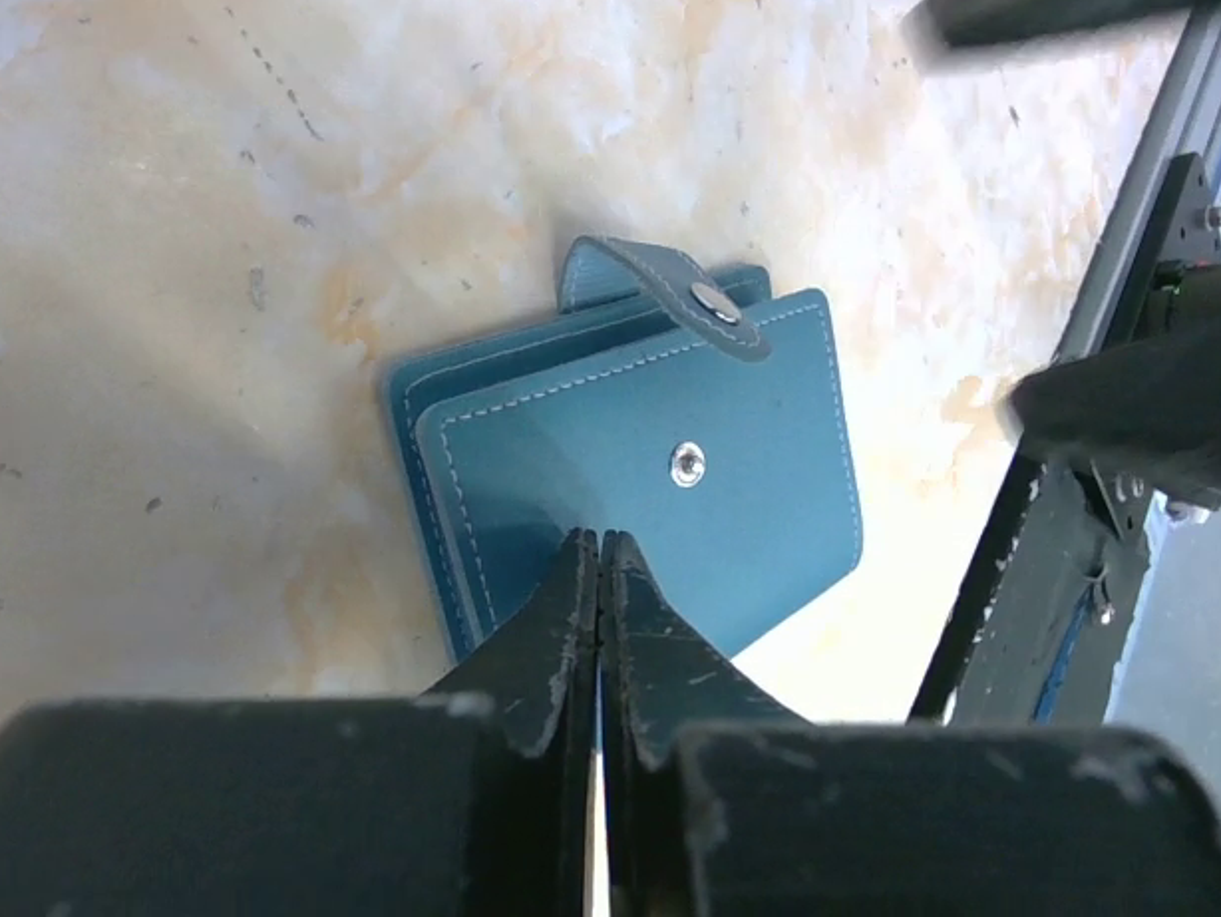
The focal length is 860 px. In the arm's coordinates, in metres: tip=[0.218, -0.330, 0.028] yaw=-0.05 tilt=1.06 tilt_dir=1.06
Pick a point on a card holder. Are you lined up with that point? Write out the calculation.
Card holder: at (641, 414)
Spot straight below the gripper: (536, 543)
Gap right in the image ≈ 0.013 m
Gap up in the image ≈ 0.025 m
Image right, in the arm's axes = (cos(yaw), sin(yaw)) = (cos(-0.05), sin(-0.05)) = (0.999, -0.050)
Image up, in the arm's axes = (-sin(yaw), cos(yaw)) = (0.050, 0.999)
Move = gap right * image right + gap up * image up = 0.013 * (0.999, -0.050) + 0.025 * (0.050, 0.999) = (0.014, 0.024) m
New position = tip + move = (0.218, -0.330) + (0.014, 0.024) = (0.232, -0.306) m
Length of the move = sqrt(0.014^2 + 0.024^2) = 0.028 m
Lined up (within 0.02 m)? 0.028 >= 0.02, so no
